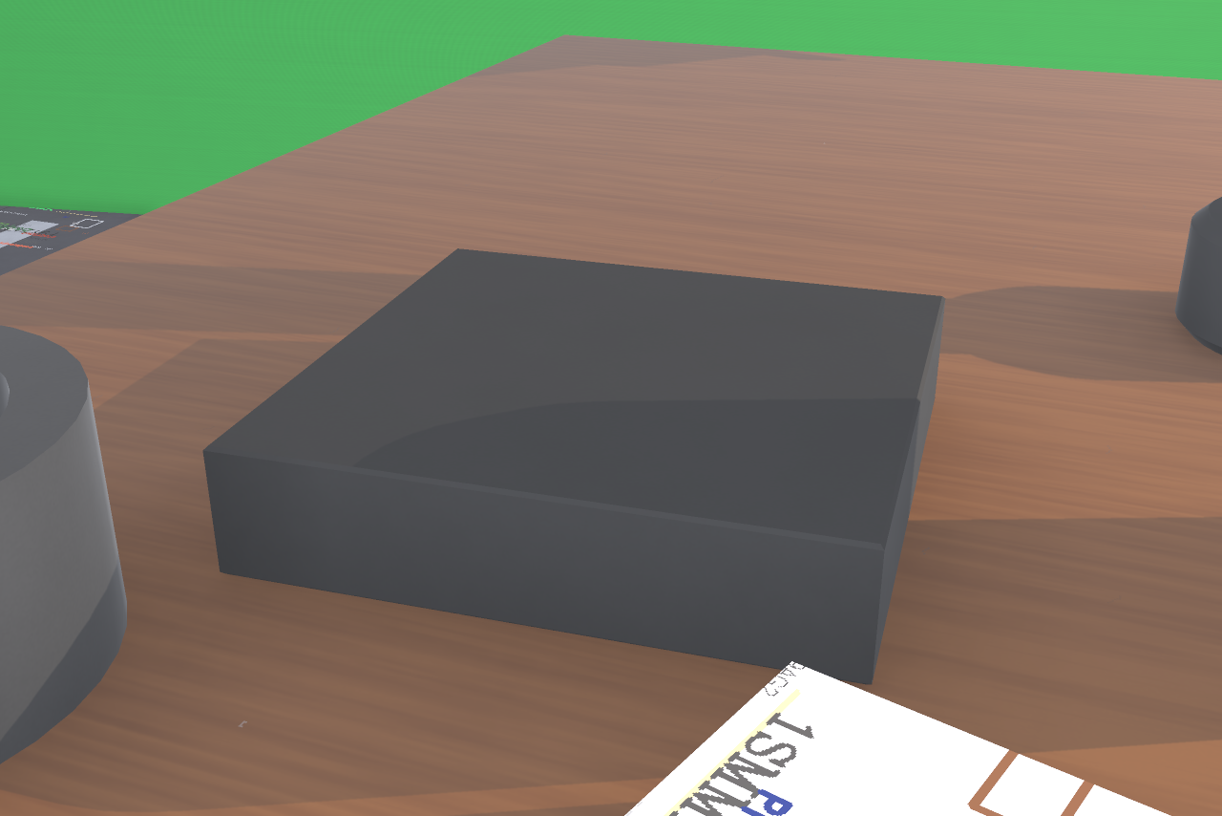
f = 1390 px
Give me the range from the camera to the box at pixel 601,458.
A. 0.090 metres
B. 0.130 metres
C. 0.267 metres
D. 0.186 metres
C
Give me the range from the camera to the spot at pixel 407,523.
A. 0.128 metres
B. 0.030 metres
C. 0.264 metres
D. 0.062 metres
C
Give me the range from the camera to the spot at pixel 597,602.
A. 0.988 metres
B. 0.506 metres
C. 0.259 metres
C
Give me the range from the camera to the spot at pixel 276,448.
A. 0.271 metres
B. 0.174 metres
A
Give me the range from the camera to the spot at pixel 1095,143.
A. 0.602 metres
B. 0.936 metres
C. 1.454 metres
A
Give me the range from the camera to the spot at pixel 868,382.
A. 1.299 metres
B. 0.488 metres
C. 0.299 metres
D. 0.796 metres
C
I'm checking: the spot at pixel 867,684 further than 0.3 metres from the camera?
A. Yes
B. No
B
